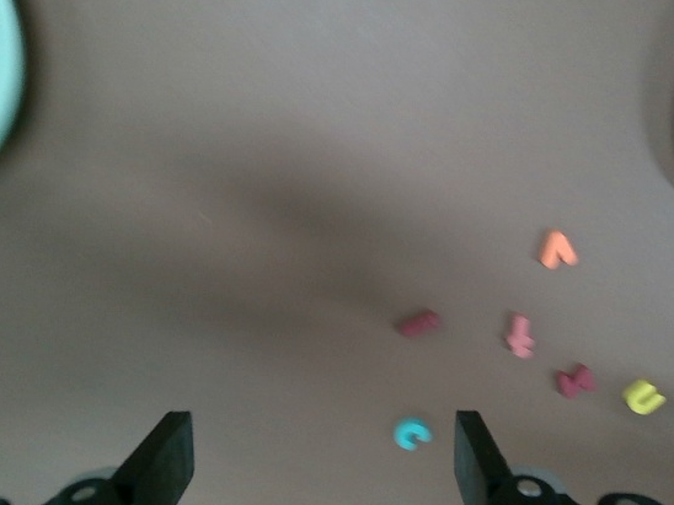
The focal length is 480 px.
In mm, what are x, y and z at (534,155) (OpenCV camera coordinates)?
(130, -64, 308)

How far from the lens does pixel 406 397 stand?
0.368 metres

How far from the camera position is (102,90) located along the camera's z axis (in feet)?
0.950

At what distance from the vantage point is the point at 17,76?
0.872 feet

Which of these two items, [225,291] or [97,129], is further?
[225,291]

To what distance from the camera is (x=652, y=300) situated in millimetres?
344

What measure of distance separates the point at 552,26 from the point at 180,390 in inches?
13.99

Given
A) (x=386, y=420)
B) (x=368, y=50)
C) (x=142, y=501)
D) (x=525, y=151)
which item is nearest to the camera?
(x=142, y=501)

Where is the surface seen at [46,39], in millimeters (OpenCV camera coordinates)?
(-169, -124, 280)

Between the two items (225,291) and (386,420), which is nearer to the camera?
(225,291)

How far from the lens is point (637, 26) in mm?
282

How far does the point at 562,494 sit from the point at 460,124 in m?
0.238

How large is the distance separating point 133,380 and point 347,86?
260 millimetres

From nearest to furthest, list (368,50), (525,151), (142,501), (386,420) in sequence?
1. (142,501)
2. (368,50)
3. (525,151)
4. (386,420)

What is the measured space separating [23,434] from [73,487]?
1.075 ft

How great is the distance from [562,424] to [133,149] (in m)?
0.380

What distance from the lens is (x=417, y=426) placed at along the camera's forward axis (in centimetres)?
37.2

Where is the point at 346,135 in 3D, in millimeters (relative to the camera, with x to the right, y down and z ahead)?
(6, -74, 302)

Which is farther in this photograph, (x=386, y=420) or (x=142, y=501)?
(x=386, y=420)

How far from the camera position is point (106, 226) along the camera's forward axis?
31.8cm

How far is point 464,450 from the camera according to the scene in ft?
0.442

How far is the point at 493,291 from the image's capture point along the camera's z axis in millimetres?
340

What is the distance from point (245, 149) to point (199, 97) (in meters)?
0.041
